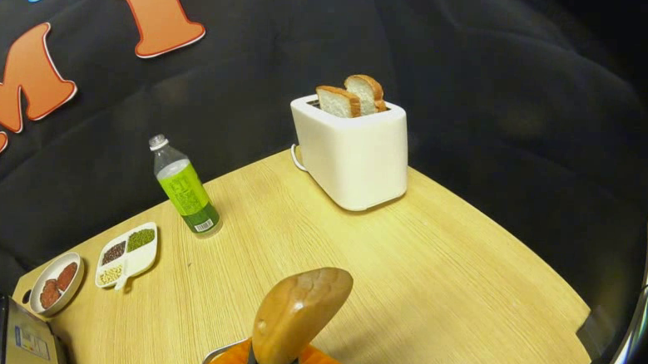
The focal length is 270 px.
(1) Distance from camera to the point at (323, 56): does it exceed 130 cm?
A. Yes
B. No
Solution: B.
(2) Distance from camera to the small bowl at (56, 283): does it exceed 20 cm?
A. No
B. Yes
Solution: B.
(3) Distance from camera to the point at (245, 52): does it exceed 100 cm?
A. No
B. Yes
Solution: A.
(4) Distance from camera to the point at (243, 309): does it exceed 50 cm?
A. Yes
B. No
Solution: B.
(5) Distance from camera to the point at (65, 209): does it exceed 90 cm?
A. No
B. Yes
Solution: A.
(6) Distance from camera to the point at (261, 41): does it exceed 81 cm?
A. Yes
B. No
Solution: B.
